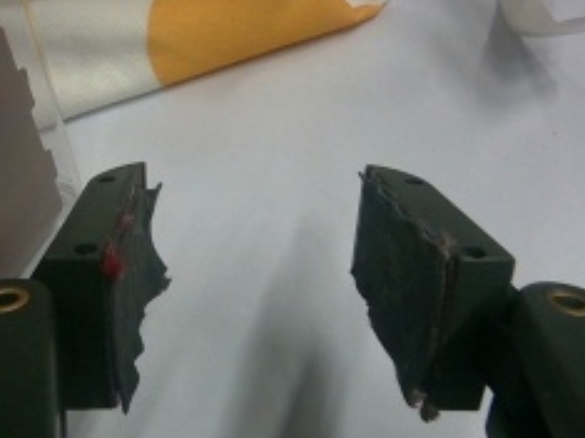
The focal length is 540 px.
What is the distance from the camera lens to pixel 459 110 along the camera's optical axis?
17.6 centimetres

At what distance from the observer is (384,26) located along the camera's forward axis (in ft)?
0.65

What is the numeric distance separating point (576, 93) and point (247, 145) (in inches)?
4.26

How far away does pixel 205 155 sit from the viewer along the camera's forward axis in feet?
0.51

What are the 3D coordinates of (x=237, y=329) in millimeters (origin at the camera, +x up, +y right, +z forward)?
(-25, -13, 124)

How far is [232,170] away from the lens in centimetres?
15.2

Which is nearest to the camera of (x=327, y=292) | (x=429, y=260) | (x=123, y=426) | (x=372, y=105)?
(x=429, y=260)

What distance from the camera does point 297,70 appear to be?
0.18 m

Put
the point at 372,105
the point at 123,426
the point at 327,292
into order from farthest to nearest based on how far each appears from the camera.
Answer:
the point at 372,105 > the point at 327,292 > the point at 123,426

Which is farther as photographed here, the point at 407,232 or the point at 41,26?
the point at 41,26

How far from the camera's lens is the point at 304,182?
152mm

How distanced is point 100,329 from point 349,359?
7.3 centimetres

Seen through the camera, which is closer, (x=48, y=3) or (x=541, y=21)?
(x=48, y=3)

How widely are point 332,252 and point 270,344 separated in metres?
0.03

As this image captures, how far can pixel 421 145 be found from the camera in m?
0.17

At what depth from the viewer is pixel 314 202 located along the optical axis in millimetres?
149

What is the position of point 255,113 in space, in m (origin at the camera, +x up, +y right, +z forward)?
(0.033, -0.012, 0.166)

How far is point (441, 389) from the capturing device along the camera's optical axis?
7.8 centimetres

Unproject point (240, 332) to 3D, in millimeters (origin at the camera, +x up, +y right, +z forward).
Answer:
(-26, -12, 124)

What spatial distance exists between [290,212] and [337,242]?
0.048 ft

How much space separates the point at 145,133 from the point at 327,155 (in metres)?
0.05

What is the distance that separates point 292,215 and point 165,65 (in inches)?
2.38

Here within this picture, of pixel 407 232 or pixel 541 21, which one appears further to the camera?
pixel 541 21
